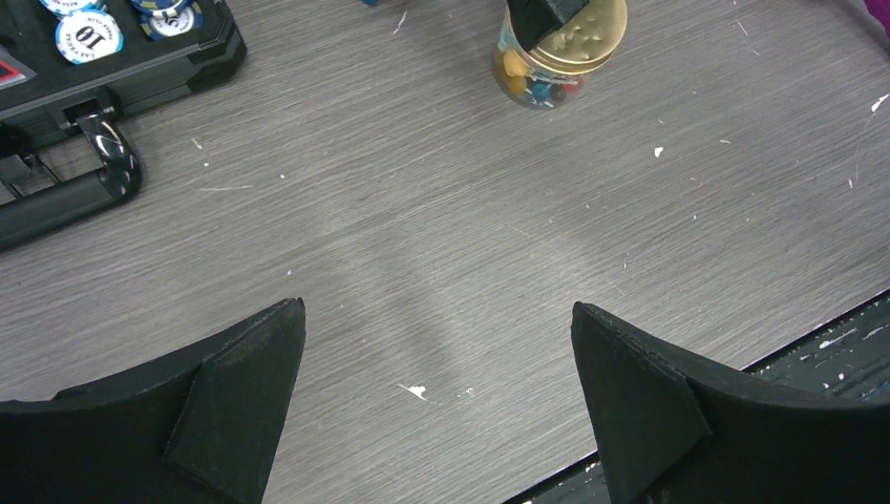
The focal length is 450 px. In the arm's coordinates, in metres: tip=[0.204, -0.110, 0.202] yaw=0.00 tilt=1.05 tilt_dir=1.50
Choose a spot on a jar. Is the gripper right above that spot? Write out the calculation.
Jar: at (542, 74)
Going straight down, the gripper lands at: (408, 323)
Offset right in the picture ≈ 0.092 m
Offset up in the picture ≈ 0.178 m
Picture right, in the arm's axes = (cos(yaw), sin(yaw)) = (cos(0.00), sin(0.00)) = (1.000, 0.000)
Picture up, in the arm's axes = (-sin(yaw), cos(yaw)) = (0.000, 1.000)
Move = offset right * picture right + offset up * picture up = 0.092 * (1.000, 0.000) + 0.178 * (0.000, 1.000) = (0.092, 0.178) m
Goal = tip + move = (0.204, -0.110) + (0.092, 0.178) = (0.296, 0.068) m
Length of the move = sqrt(0.092^2 + 0.178^2) = 0.200 m
Lined up (within 0.02 m)? 0.200 >= 0.02, so no
